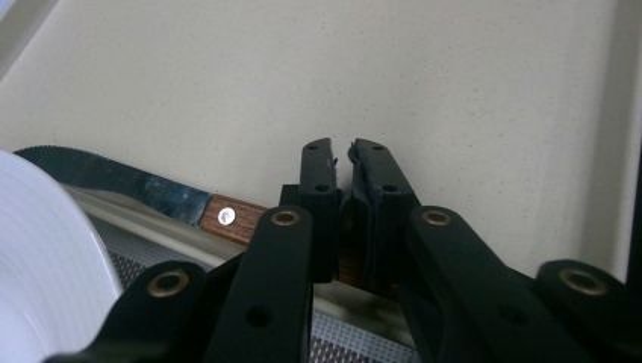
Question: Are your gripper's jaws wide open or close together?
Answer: Close together, with a narrow gap

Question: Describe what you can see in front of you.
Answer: A knife with a serrated metal blade and a brown handle lies along the edge of a cream, speckled tray, with my black gripper over its handle. Part of a round white dish is at the left, and a grey woven surface shows below the tray's edge.

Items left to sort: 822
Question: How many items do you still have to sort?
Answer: 822 items

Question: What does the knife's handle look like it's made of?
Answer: The handle looks like it's made of brown wood, with a metal rivet in it.

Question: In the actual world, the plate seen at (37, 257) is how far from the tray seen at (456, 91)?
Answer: 14.1 cm or so.

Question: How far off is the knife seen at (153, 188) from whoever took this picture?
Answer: Maybe 12.0 cm.

